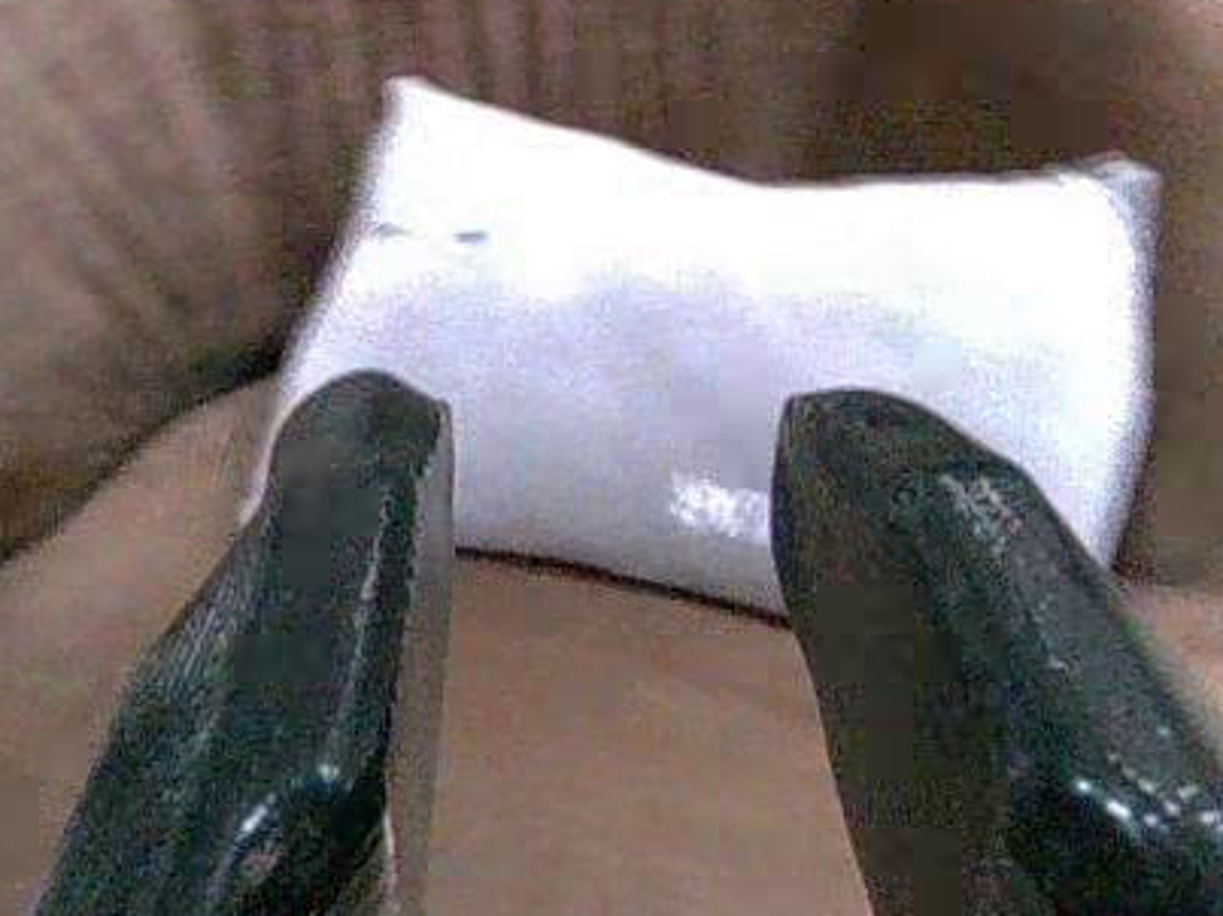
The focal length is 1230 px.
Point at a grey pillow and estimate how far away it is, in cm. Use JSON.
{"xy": [735, 362], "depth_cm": 53.0}
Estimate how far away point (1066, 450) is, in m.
0.501
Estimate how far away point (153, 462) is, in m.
0.706
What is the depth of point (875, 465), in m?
0.082
